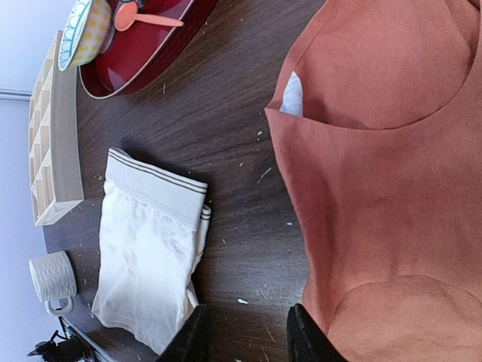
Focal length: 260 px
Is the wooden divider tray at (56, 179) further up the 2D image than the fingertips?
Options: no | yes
yes
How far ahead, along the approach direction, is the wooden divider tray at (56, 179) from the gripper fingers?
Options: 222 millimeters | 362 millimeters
222 millimeters
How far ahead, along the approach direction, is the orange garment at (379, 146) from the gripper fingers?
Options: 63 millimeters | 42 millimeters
42 millimeters
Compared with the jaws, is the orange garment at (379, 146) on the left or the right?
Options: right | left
right
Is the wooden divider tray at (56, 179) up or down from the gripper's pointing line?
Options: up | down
down
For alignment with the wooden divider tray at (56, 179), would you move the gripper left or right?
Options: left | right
left
